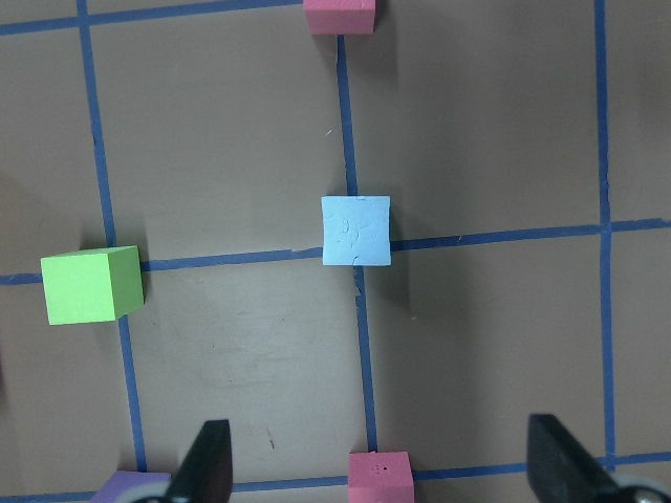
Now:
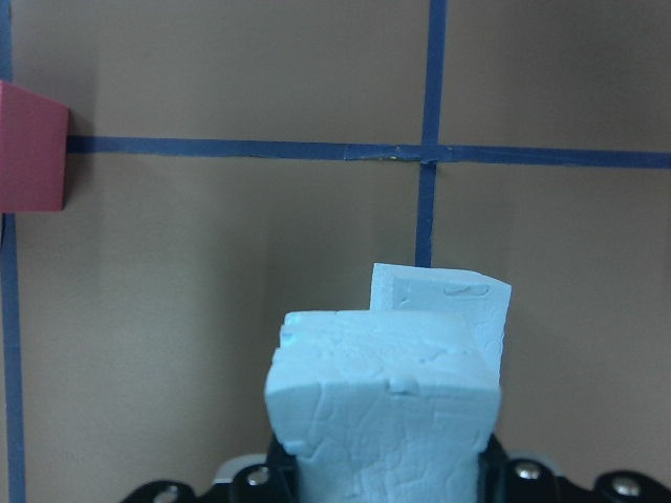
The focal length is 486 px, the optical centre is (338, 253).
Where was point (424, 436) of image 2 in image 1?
out of view
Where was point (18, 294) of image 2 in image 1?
[348, 90]
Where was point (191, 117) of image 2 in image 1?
out of view
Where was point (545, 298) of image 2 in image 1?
out of view
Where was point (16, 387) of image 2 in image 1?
[349, 150]
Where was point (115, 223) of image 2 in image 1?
[405, 37]
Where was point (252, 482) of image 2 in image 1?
on the gripper
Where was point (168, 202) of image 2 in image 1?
[436, 20]
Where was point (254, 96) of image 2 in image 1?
out of view
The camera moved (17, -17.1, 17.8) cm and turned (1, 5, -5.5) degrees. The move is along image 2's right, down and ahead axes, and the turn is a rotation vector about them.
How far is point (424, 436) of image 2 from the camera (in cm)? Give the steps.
Same point in image 1: out of view, so can't triangulate
Depth by eye ~ 12.1 cm
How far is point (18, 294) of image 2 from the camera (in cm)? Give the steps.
Same point in image 1: (348, 90)
Lens distortion: small
Corrected for the turn = (348, 90) rotated by (-1, -5, 5.5) degrees = (321, 99)
Shift in x = 321 - 18 = 303 px
Pixels from centre = 321 - 338 = -17 px
Depth = (focal length * move right - pixels from centre * move ahead) / shift = (486 * 17 - (-17) * 17.8) / 303 = (8262 - (-302.6)) / 303 = 8564.6 / 303 = 28.3 cm
